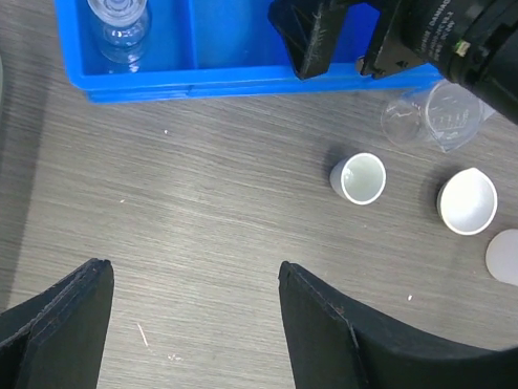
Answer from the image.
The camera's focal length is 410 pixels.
Operator: Measuring the bottle at 512,257's sideways offset from the gripper along the camera's left-to-right axis, is it positive or negative? Format: JSON
Robot: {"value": "positive"}
Operator: Which side should I shove the white dish at 468,199 from, right or left, so it slides out of the frame across the more distant side edge? Format: JSON
Robot: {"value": "right"}
